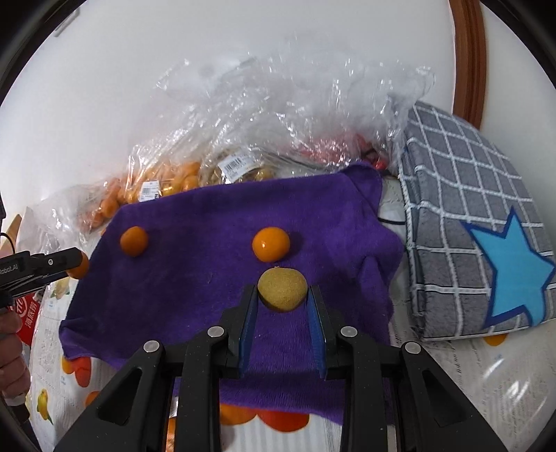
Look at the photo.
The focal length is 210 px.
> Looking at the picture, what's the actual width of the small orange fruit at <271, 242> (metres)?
0.03m
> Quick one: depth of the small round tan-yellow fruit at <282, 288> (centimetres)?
11cm
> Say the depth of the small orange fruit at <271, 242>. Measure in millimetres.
183mm
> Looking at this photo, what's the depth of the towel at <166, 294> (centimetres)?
19cm
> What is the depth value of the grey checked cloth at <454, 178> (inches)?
7in
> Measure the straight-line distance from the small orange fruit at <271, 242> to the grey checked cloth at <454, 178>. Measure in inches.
9in
